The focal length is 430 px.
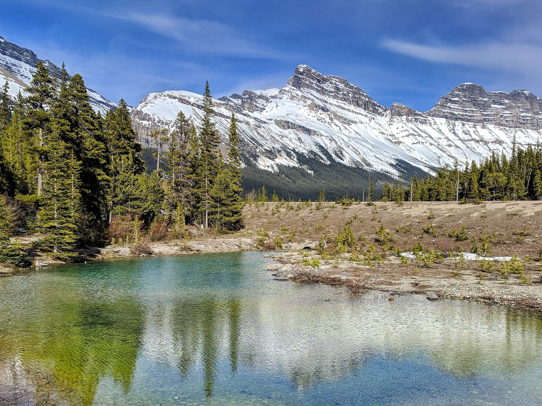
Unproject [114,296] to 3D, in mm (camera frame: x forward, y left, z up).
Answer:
(34159, 11909, -7225)

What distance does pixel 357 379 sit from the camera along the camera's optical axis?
1645 centimetres

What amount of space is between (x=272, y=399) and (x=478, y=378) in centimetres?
824

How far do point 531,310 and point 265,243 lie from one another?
53.0 metres

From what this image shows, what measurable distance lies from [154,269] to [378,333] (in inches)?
1262

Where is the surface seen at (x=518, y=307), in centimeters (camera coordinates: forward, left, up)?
(2680, -1654, -701)

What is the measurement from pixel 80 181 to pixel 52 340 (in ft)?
121

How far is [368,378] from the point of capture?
16500 mm

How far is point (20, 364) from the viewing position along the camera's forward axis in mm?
18955

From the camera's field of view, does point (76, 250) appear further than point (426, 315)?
Yes

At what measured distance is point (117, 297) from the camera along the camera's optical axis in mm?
33611

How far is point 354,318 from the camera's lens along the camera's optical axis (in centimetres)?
2596

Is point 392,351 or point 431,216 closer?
point 392,351

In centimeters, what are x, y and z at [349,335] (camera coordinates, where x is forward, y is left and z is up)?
(2226, -423, -710)

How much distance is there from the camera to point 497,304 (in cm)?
2814

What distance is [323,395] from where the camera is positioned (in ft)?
49.7

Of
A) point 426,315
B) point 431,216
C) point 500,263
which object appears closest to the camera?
point 426,315

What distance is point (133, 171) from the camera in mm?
72970

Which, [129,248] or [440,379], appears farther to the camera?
[129,248]

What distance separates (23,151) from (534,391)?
82.7m

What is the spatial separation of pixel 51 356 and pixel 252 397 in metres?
10.2

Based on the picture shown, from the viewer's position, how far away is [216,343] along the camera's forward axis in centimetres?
2171

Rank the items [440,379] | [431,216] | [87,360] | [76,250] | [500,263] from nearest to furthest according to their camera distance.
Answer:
[440,379], [87,360], [500,263], [76,250], [431,216]
